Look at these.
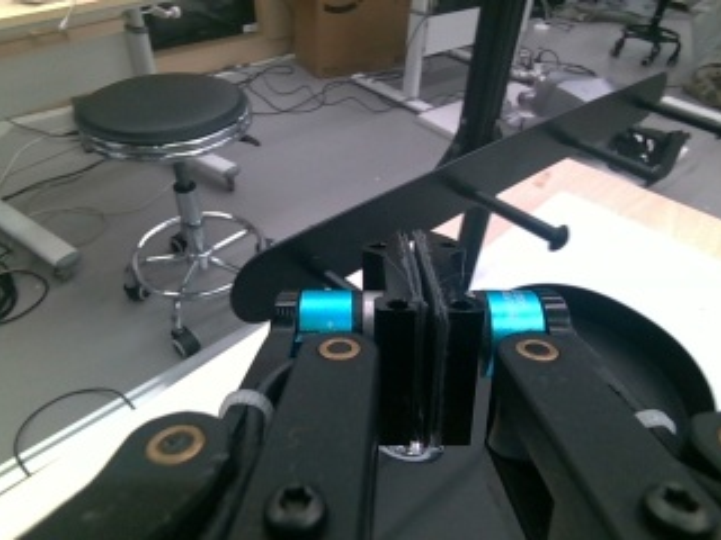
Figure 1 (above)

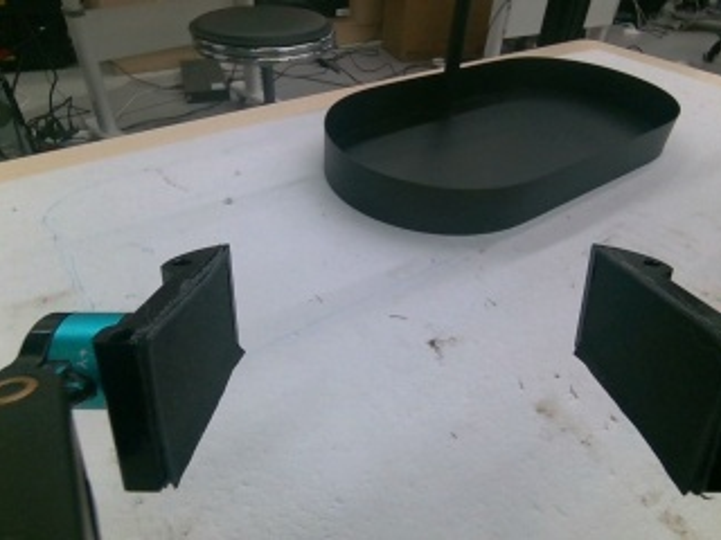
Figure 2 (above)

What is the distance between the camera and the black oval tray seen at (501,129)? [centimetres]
The black oval tray seen at (501,129) appears at a camera distance of 39.2 centimetres.
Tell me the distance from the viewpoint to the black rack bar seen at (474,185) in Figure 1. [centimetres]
The distance between the lens and the black rack bar seen at (474,185) in Figure 1 is 17.9 centimetres.
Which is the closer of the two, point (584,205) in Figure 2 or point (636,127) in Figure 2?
Of point (636,127) in Figure 2 and point (584,205) in Figure 2, the one nearer the lens is point (584,205) in Figure 2.
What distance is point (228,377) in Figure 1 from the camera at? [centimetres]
Point (228,377) in Figure 1 is at a depth of 33.9 centimetres.
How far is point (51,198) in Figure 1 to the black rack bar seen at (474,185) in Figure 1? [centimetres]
From point (51,198) in Figure 1 to the black rack bar seen at (474,185) in Figure 1 it is 170.7 centimetres.
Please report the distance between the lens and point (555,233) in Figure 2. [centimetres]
The depth of point (555,233) in Figure 2 is 28.1 centimetres.
